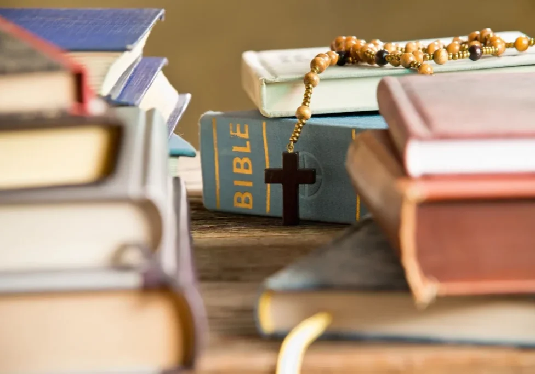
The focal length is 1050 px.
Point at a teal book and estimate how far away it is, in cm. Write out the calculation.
Pixel: (265, 148)
Edge pixels: (201, 159), (344, 166)
Size in pixels = √((344 - 201)² + (166 - 159)²) = 143 px
Physical size ≈ 10.3 cm
Depth = focal length × physical size / size in pixels = 1050 × 10.3 / 143 = 75.6 cm
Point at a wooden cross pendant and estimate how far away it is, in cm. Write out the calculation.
Pixel: (290, 184)
Edge pixels: (290, 152), (290, 224)
Size in pixels = 224 - 152 = 72 px
Physical size ≈ 5.1 cm
Depth = focal length × physical size / size in pixels = 1050 × 5.1 / 72 = 74.4 cm
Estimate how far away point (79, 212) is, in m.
0.557
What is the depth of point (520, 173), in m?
0.558
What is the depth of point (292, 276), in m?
0.576
